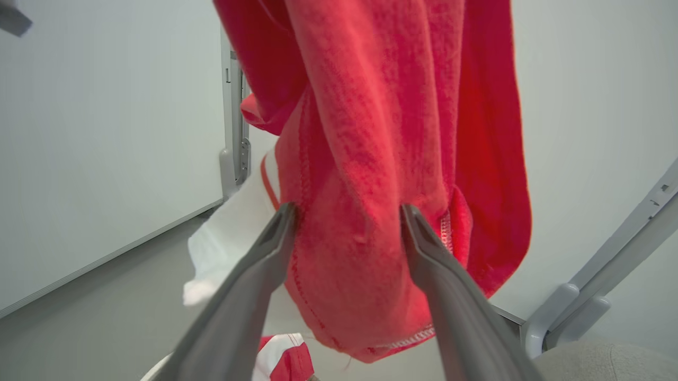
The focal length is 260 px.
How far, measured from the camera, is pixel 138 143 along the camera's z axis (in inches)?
21.12

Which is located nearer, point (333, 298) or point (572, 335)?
point (333, 298)

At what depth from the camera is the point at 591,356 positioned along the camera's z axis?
0.338 m

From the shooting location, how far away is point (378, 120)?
9.3cm

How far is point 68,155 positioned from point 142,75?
0.197 meters

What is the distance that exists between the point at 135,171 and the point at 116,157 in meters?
0.051

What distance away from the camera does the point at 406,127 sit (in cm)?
10.7

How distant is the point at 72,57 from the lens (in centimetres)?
38.9

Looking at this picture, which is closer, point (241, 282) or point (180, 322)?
point (241, 282)

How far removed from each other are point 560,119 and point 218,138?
2.580ft

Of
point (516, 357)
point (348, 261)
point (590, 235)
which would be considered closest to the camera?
point (516, 357)

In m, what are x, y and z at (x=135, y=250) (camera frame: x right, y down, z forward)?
(-0.560, 0.165, 0.701)

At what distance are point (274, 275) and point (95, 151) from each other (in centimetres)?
59.2

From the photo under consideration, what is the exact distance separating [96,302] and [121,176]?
30.1 cm

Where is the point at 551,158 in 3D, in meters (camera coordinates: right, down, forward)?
(0.418, -0.063, 0.499)

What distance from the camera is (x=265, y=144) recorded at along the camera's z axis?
2.703 ft

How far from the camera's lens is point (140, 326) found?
54.5cm

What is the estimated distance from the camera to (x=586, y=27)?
403 millimetres

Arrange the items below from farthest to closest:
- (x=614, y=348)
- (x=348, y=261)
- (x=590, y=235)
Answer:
(x=590, y=235)
(x=614, y=348)
(x=348, y=261)

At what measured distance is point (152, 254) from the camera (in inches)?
27.69

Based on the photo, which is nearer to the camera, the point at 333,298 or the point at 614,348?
the point at 333,298

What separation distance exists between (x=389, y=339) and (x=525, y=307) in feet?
2.300

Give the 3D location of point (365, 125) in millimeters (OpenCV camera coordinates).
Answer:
(9, -22, 89)
